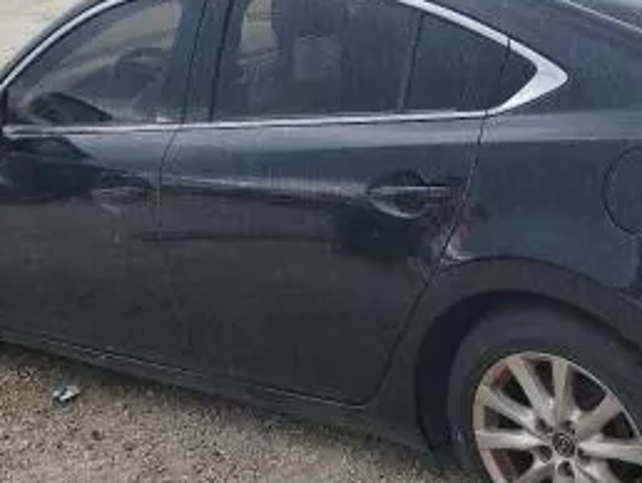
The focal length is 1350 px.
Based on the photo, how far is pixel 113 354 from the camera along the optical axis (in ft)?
14.4

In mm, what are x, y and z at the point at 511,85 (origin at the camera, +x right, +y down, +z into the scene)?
(450, -369, 3181)

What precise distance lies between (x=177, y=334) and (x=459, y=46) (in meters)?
1.32

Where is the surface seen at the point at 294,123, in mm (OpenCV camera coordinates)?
(-67, -317, 3665)

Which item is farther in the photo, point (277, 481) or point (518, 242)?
point (277, 481)

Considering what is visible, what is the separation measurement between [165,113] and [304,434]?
1067 mm

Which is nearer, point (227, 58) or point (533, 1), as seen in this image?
point (533, 1)

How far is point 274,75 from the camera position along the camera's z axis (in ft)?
12.4

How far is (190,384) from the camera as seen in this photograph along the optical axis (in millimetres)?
4151

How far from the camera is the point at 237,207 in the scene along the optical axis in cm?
376

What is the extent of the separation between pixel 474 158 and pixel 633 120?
0.42 meters

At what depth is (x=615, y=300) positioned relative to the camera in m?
2.89

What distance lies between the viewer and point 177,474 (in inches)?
162

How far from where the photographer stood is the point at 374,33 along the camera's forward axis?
3520 mm

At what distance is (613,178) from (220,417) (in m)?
1.94

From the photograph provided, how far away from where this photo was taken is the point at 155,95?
13.5 ft

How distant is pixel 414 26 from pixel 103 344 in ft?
5.26

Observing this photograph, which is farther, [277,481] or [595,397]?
[277,481]

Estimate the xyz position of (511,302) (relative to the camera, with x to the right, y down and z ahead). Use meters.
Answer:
(0.45, 0.14, 3.17)

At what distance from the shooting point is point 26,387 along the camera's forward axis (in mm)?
4967

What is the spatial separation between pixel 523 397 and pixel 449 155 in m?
0.61

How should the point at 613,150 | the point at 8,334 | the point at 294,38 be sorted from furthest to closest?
1. the point at 8,334
2. the point at 294,38
3. the point at 613,150

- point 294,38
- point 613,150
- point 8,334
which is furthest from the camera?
point 8,334
